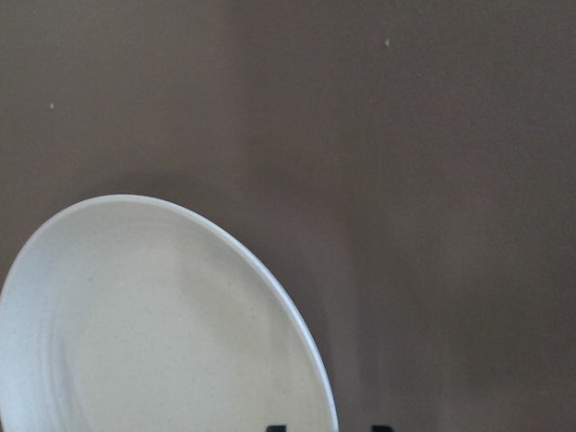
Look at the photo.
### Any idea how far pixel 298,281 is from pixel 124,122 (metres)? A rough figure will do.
0.12 m.

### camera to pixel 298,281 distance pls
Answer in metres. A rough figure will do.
0.19 m.

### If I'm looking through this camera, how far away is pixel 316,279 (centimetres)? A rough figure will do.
18 cm.

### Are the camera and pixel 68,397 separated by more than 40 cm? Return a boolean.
False

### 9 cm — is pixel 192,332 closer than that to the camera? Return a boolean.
False

